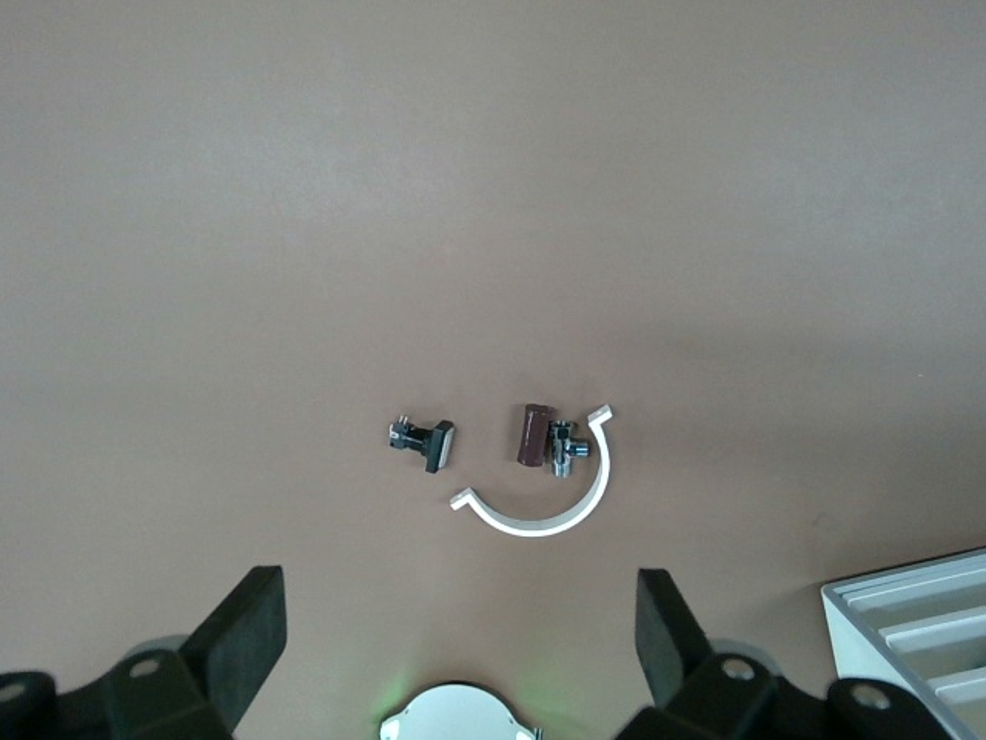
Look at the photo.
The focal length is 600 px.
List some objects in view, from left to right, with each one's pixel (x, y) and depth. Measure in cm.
1. black metal connector: [435, 443], 62.1 cm
2. white curved plastic strip: [526, 528], 65.3 cm

